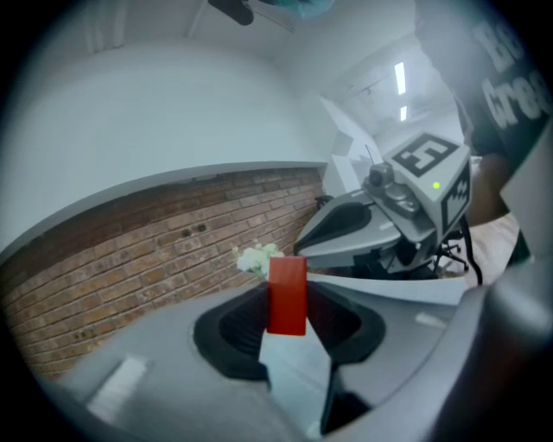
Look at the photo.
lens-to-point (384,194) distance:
4 inches.
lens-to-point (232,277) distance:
22 inches.
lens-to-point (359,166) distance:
65 inches.
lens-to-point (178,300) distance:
16 inches.
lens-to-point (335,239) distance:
5 inches.
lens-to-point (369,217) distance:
5 inches.
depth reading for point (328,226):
6 inches.
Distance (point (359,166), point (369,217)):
79 inches.
